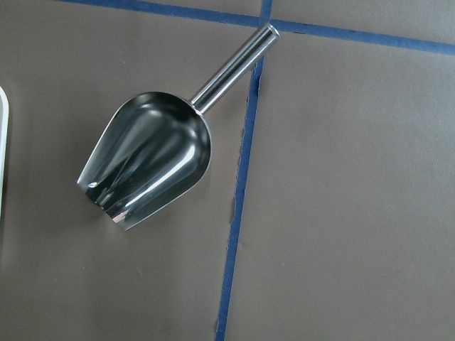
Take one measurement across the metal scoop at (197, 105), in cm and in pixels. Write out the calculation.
Actual size ≈ 24.2 cm
Opposite edges: (98, 205), (275, 28)
Size in the image = √((275 - 98)² + (205 - 28)²) = 250 px
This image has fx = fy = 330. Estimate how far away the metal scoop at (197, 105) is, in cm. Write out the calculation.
Distance from the camera = focal length · actual size / size in the image = 330 · 24.2 / 250 = 31.9 cm
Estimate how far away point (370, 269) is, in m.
0.366
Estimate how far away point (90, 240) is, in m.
0.361
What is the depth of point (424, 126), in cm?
35.1
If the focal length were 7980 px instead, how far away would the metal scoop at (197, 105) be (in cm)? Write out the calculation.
Distance from the camera = focal length · actual size / size in the image = 7980 · 24.2 / 250 = 772.5 cm
